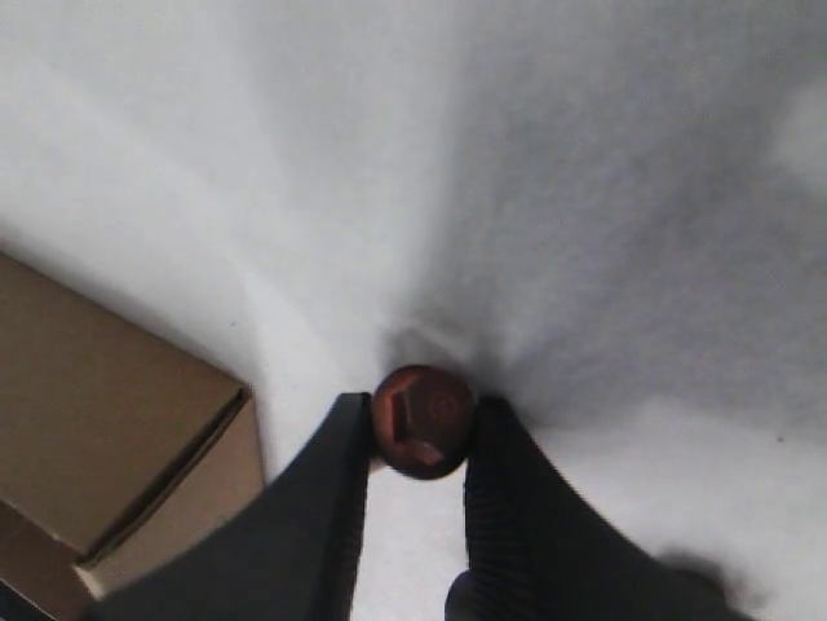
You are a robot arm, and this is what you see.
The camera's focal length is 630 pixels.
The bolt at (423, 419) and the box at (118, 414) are eight centimetres apart.
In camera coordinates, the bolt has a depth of eleven centimetres.
